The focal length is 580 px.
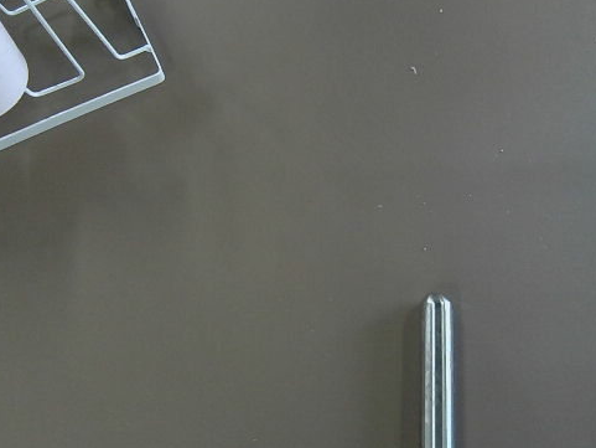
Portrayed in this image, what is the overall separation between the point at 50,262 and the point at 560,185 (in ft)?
1.345

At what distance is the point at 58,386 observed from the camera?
42.8 centimetres

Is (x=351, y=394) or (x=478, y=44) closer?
(x=351, y=394)

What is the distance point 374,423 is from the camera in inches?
16.79

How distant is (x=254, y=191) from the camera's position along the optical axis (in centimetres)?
46.1

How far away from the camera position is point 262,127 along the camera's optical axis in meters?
0.473

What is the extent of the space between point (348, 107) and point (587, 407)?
0.300m

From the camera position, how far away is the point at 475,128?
47.7cm

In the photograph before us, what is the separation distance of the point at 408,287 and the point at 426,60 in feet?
0.644

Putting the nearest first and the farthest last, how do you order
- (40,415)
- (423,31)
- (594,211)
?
(40,415), (594,211), (423,31)

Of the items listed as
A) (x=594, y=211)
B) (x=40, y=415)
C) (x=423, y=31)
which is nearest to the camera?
(x=40, y=415)

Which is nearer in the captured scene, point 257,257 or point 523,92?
point 257,257

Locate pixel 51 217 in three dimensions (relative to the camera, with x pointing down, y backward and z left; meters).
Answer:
(-0.005, -0.454, 0.190)

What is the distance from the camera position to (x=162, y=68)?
48.1cm

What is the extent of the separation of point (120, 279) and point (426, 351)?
0.772 ft

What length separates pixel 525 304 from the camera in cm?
44.7

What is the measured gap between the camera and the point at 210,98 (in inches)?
18.78

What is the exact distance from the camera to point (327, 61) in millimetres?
486

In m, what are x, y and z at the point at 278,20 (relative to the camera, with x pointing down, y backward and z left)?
(-0.175, -0.493, 0.017)

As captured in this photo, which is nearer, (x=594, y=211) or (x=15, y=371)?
(x=15, y=371)

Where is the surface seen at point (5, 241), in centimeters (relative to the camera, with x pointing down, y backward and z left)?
(1.3, -44.9, 22.2)

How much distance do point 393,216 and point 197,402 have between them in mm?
204

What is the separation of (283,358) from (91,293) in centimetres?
15.2
